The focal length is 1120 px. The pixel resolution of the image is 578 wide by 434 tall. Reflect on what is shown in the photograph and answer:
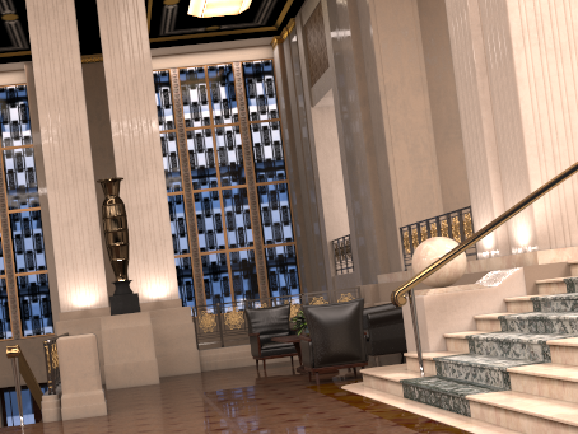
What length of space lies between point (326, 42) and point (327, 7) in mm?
729

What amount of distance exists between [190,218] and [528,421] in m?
17.6

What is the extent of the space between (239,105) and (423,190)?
28.4 ft

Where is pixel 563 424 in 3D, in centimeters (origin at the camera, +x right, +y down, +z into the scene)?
(145, 110, 604)

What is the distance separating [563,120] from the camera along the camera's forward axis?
415 inches

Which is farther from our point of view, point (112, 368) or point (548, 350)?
point (112, 368)

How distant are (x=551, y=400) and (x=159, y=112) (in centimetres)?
1787

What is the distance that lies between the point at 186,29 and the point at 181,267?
16.2 ft

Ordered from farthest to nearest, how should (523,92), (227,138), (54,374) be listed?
1. (227,138)
2. (54,374)
3. (523,92)

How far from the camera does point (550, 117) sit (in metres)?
10.5

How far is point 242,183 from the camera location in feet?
78.8

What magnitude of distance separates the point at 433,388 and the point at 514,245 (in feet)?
9.80

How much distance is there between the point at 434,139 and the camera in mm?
17059

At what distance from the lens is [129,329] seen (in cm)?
1456

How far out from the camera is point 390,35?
1634 cm

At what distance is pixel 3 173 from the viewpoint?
76.3 ft

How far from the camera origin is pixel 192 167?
940 inches

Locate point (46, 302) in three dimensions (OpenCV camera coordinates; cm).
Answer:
(-509, 179, 2318)

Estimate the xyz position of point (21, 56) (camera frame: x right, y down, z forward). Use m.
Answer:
(-5.48, -3.28, 22.70)

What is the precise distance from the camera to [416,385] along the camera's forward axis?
349 inches

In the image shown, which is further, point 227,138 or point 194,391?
point 227,138

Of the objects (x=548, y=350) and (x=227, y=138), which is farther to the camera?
(x=227, y=138)

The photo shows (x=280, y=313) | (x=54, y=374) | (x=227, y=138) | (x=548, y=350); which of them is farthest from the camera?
(x=227, y=138)
